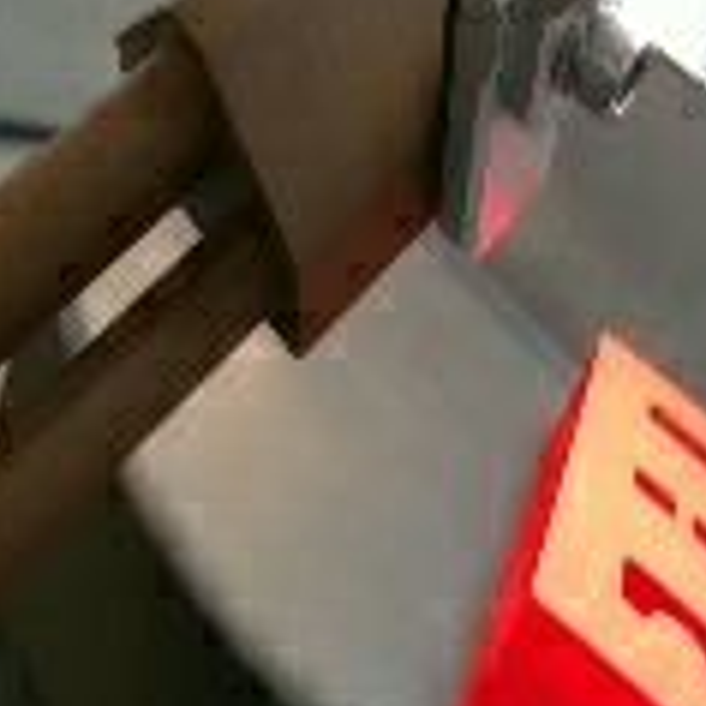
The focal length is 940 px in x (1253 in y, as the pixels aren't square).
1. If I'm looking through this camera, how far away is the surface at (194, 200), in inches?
4.6in
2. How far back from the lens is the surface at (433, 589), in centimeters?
34.2cm
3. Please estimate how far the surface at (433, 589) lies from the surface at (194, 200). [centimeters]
24.3cm
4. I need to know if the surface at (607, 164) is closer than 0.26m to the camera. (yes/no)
No
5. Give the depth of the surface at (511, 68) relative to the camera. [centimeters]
11.6cm
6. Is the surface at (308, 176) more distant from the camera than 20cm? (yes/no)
No
